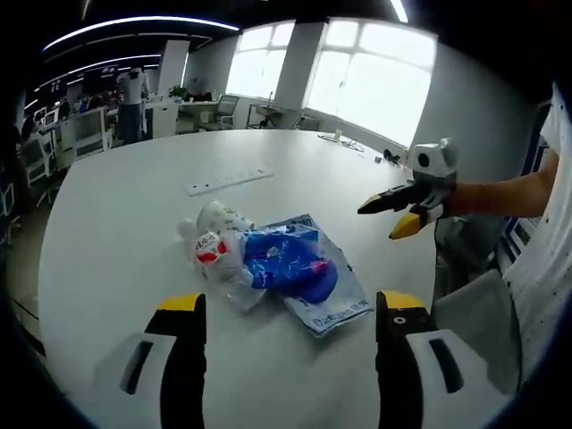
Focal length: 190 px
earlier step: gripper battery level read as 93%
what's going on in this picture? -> a gripper's two yellow-tipped fingers are pointed at a small pile of crumpled plastic packaging on a white table in an office, while someone holds another gripper off to the right.
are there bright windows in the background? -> yes, there are bright windows along the back wall.
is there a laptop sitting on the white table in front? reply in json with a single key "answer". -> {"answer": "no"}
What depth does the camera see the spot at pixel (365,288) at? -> 30.1 cm
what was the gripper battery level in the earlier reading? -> the gripper battery was at 93%.
